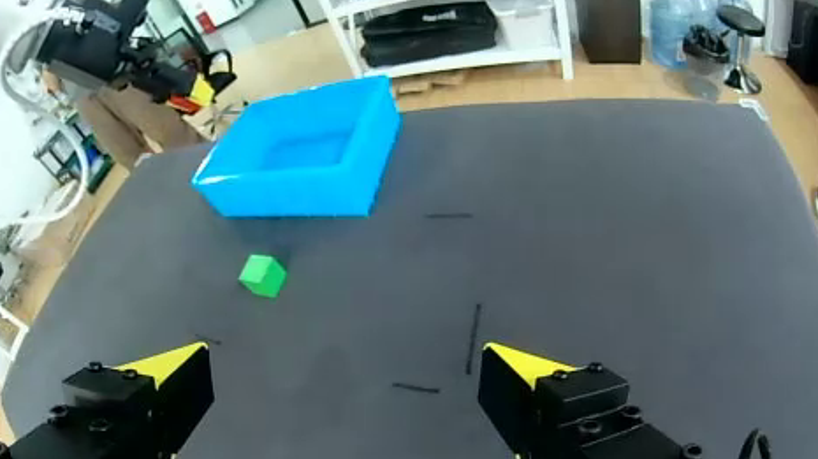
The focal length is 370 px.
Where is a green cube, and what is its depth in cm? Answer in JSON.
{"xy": [262, 275], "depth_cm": 34.8}
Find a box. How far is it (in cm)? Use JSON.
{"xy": [278, 189], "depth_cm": 38.5}
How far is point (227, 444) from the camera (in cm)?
26.9
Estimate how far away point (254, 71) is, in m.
3.037
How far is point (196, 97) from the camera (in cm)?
32.2
